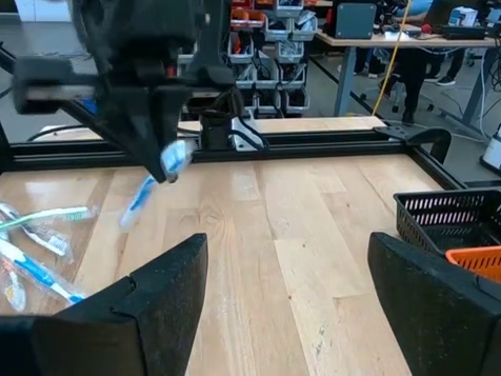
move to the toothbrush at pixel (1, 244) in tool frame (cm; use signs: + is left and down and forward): (32.0, 15.4, 26.4)
